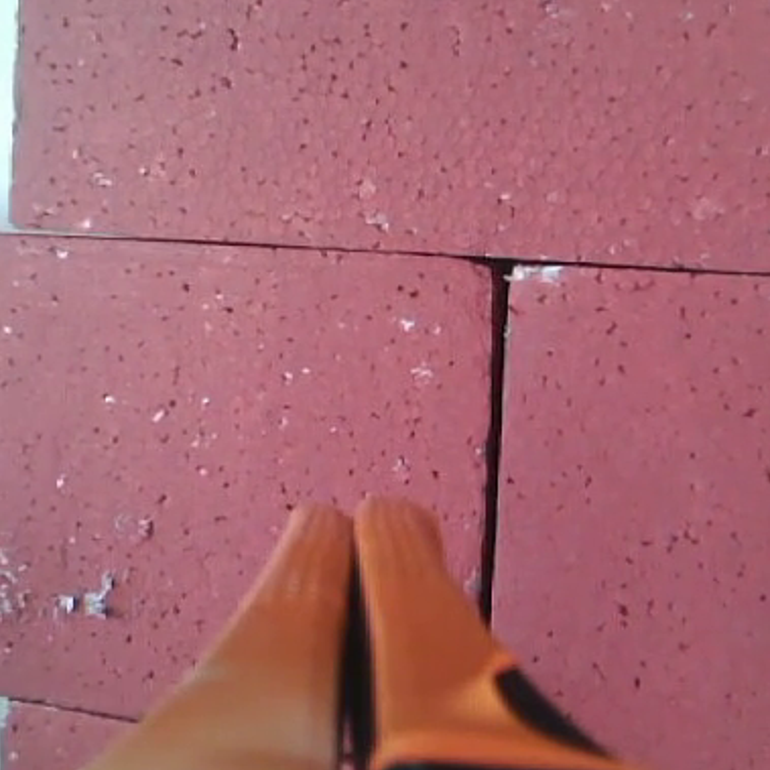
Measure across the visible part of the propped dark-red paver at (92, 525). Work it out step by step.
True size ≈ 12.0 cm
Edge pixels: (85, 708), (105, 241)
Apparent size = √((105 - 85)² + (708 - 241)²) = 467 px
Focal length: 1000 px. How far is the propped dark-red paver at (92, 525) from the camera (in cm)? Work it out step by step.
Depth = focal length × true size / apparent size = 1000 × 12.0 / 467 = 25.7 cm
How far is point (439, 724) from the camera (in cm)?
7.3
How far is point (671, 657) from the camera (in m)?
0.220
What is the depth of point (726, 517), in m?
0.216
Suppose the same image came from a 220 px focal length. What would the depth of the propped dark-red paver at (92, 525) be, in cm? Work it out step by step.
Depth = focal length × true size / apparent size = 220 × 12.0 / 467 = 5.7 cm
